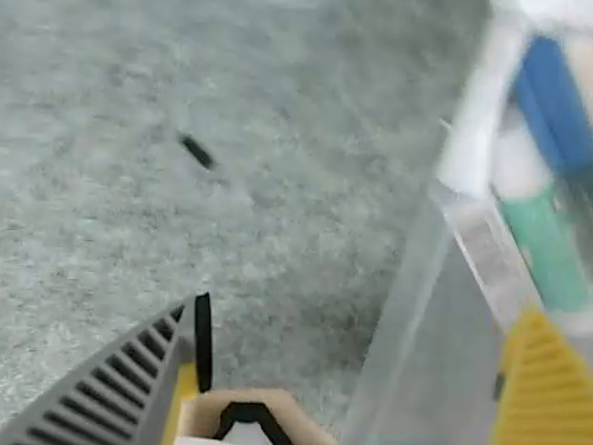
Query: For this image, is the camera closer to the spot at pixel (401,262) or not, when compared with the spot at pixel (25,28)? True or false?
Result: false
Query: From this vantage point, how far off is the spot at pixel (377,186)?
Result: 20.7 cm
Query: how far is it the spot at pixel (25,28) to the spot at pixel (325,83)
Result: 8.8 cm
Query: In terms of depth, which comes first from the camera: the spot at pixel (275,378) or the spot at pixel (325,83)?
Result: the spot at pixel (325,83)
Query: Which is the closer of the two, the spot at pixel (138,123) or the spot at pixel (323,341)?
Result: the spot at pixel (138,123)
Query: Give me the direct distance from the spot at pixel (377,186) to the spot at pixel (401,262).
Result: 3.1 cm
